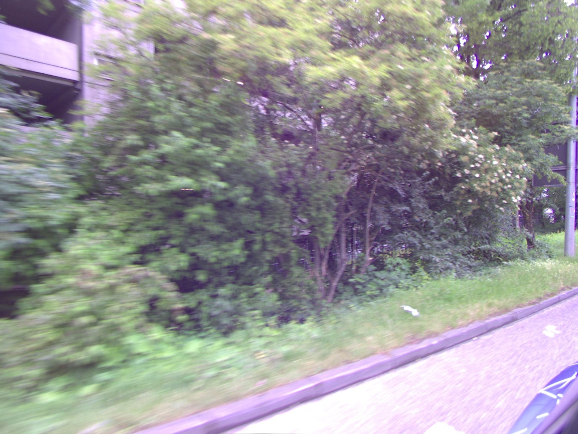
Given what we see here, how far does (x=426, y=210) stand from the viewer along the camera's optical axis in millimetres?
9344

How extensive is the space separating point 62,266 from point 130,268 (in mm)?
1829

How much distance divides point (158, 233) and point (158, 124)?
4.71 ft

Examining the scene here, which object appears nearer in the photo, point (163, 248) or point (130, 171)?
point (130, 171)

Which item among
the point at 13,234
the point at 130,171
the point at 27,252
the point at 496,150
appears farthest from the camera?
the point at 496,150

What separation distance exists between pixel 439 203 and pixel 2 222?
944 centimetres

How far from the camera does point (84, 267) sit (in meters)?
4.03

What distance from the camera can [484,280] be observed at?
7490 millimetres

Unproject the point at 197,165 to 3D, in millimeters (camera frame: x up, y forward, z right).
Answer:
(715, 5110, -1329)

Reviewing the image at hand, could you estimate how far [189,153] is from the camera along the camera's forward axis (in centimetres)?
506

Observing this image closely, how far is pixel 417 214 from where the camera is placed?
8944 millimetres

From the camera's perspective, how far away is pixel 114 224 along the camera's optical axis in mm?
4729

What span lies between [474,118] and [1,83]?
9900 mm

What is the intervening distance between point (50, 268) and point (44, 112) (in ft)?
14.4

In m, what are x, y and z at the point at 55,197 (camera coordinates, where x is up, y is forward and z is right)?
(0.23, 4.33, -2.96)

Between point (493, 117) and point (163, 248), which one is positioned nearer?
point (163, 248)

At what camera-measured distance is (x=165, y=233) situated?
5064mm

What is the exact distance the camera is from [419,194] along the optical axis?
9.14 metres

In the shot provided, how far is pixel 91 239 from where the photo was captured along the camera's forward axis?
13.5 feet

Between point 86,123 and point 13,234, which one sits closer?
point 13,234

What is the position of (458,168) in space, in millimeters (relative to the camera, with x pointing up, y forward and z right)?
(1181, 9355, 4241)

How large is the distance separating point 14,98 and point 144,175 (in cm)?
210

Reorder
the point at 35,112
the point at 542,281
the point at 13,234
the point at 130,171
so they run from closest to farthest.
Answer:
the point at 13,234
the point at 130,171
the point at 35,112
the point at 542,281
